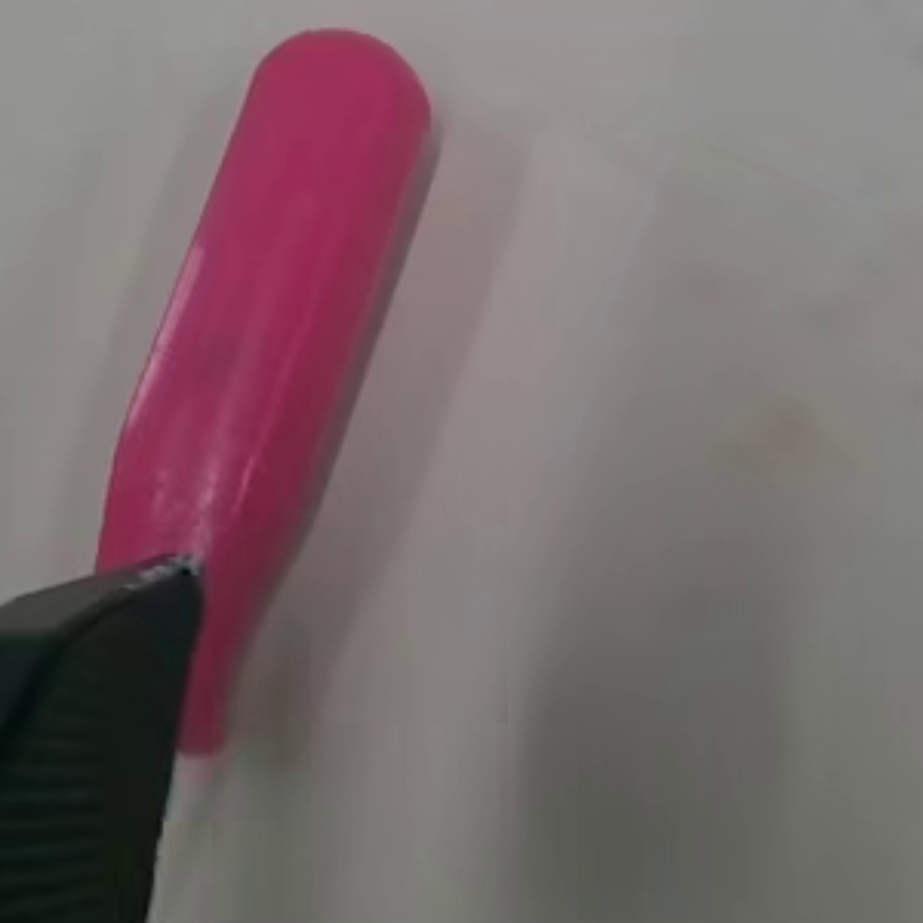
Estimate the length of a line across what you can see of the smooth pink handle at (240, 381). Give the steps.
True size ≈ 2.1 cm
Edge pixels: (151, 349), (339, 417)
Apparent size = √((339 − 151)² + (417 − 349)²) = 200 px
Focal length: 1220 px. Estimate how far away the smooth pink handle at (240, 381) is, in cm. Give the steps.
Distance from the camera = focal length × true size ÷ apparent size = 1220 × 2.1 ÷ 200 = 12.8 cm
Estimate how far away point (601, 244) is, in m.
0.145
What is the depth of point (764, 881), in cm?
11.7
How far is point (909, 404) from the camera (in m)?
0.135
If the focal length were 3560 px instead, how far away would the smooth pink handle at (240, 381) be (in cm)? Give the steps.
Distance from the camera = focal length × true size ÷ apparent size = 3560 × 2.1 ÷ 200 = 37.4 cm
